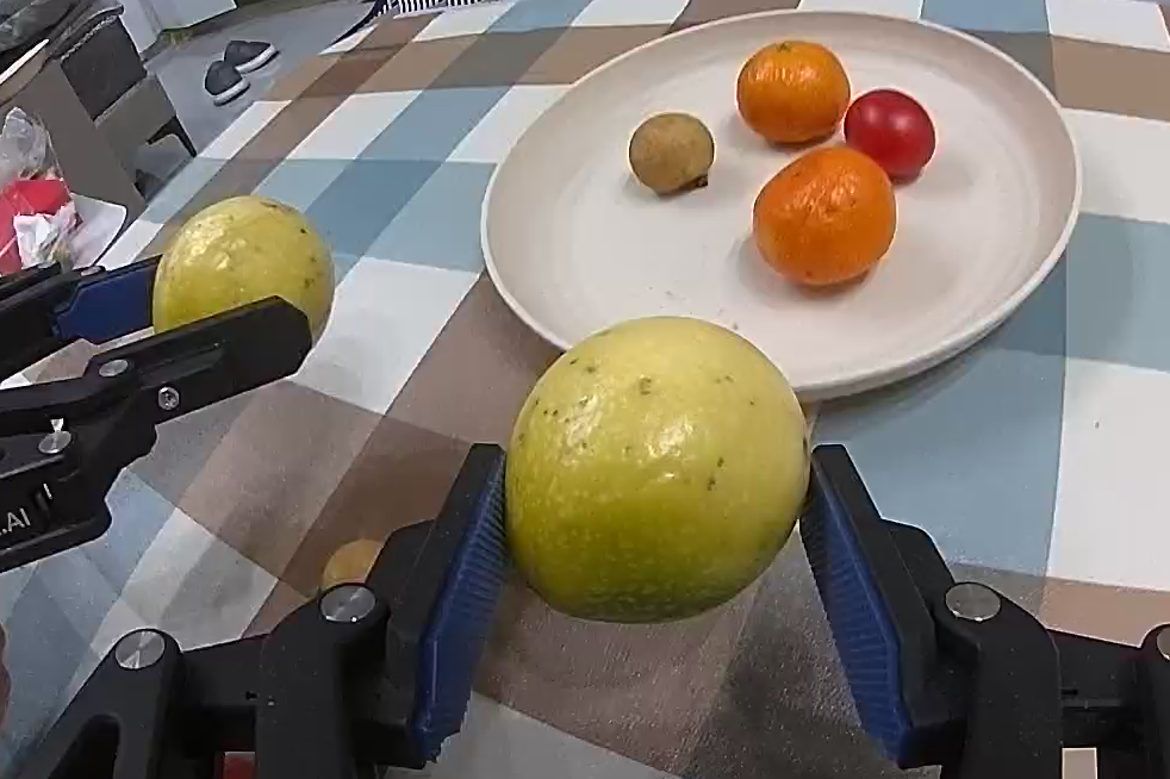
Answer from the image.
Question: To bring the cream plate @ [585, 249] to the red fruit @ [890, 125], is the motion to the right or to the left in the image?
Answer: right

Question: Compared with 1.1 inches, is the large yellow-green fruit @ [658, 453] wider? (yes/no)
Answer: yes

Question: So the gripper opens to 0.5 inches. Is the small tan fruit @ [671, 153] narrow enough for it? (yes/no)
Answer: no

